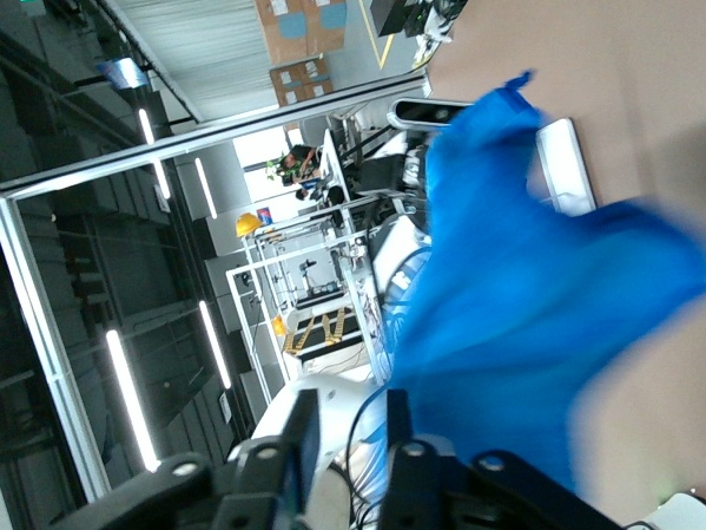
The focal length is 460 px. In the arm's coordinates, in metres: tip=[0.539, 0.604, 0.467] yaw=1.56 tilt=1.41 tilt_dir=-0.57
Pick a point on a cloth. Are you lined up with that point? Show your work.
Cloth: at (530, 296)
Going straight down, the gripper lands at: (551, 345)
Gap right in the image: about -0.020 m
Gap up in the image: about 0.002 m
Image right, in the arm's axes = (cos(yaw), sin(yaw)) = (cos(1.56), sin(1.56)) = (0.011, 1.000)
Image up, in the arm's axes = (-sin(yaw), cos(yaw)) = (-1.000, 0.011)
Move = gap right * image right + gap up * image up = -0.020 * (0.011, 1.000) + 0.002 * (-1.000, 0.011) = (-0.002, -0.020) m
Goal = tip + move = (0.539, 0.604) + (-0.002, -0.020) = (0.537, 0.584) m
Distance to move = sqrt((-0.002)^2 + (-0.020)^2) = 0.02010 m
Lined up (within 0.02 m)? 0.02010 >= 0.02, so no
